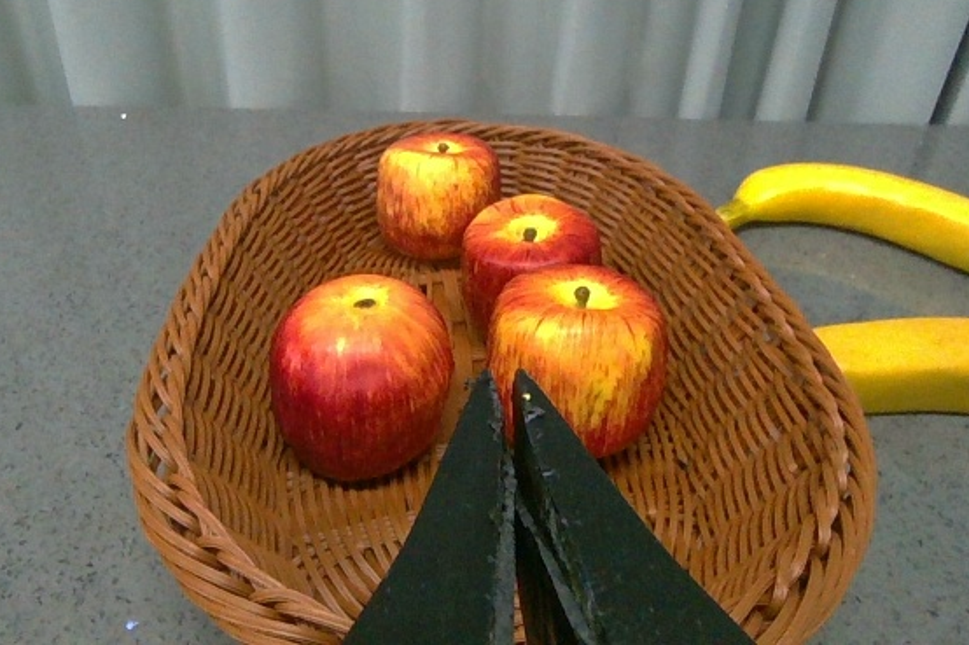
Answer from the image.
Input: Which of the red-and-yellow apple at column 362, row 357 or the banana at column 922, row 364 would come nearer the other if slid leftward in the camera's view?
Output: the banana
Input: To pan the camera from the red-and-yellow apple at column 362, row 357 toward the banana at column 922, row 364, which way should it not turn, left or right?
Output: left
